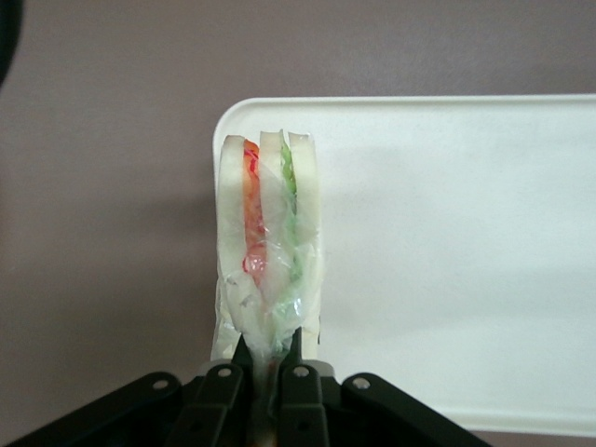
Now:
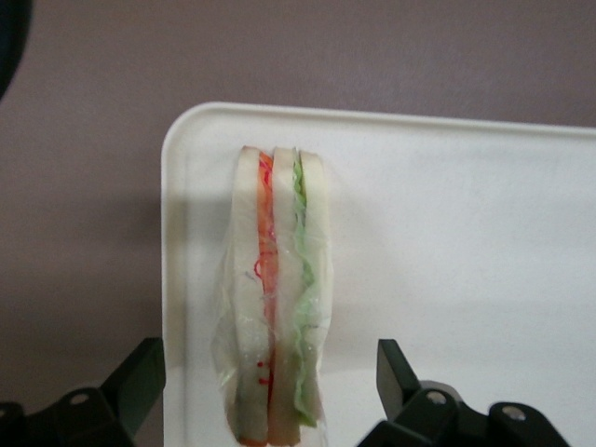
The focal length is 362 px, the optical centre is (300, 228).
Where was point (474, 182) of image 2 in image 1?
[468, 147]
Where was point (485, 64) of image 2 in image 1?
[472, 48]
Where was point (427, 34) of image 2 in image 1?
[422, 27]
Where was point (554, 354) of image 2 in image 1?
[545, 287]
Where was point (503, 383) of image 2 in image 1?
[503, 313]
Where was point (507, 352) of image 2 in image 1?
[505, 287]
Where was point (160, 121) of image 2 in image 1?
[209, 117]
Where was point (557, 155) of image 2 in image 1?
[537, 119]
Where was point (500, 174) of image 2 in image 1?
[490, 139]
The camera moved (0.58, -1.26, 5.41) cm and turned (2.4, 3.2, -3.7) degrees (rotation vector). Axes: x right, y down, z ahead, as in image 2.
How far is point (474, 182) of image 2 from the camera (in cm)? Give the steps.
Match in image 1: (468, 147)
Lens distortion: small
With the camera's turn undone = (468, 147) rotated by (-2.4, -3.2, 3.7) degrees = (447, 175)
Parallax in x = 447 − 474 = -27 px
Pixels from centre = 447 − 300 = 147 px
Depth = (focal length × move right − pixels from centre × move ahead) ÷ parallax = (362 × 0.58 − 147 × 5.41) ÷ (-27) = (209.96 − 795.27) ÷ (-27) = -585.31 ÷ (-27) = 21.7 cm
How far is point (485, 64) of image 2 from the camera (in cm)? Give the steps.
Match in image 1: (472, 48)
Lens distortion: small
With the camera's turn undone = (472, 48) rotated by (-2.4, -3.2, 3.7) degrees = (455, 81)
Parallax in x = 455 − 485 = -30 px
Pixels from centre = 455 − 300 = 155 px
Depth = (focal length × move right − pixels from centre × move ahead) ÷ parallax = (362 × 0.58 − 155 × 5.41) ÷ (-30) = (209.96 − 838.55) ÷ (-30) = -628.59 ÷ (-30) = 21.0 cm
